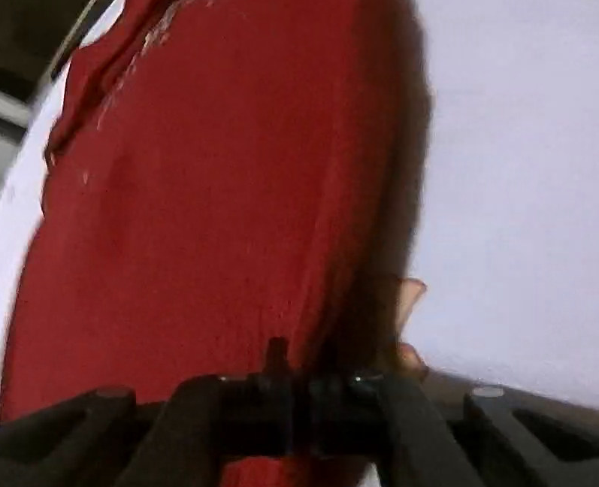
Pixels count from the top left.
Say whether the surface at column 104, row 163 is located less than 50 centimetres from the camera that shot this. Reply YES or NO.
YES.

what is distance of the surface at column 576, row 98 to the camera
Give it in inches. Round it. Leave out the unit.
5

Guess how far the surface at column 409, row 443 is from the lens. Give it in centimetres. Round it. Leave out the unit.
7

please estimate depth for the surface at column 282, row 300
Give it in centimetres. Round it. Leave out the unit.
17

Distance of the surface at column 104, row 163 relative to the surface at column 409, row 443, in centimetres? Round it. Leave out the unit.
35

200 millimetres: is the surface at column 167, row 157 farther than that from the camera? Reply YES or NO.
YES.

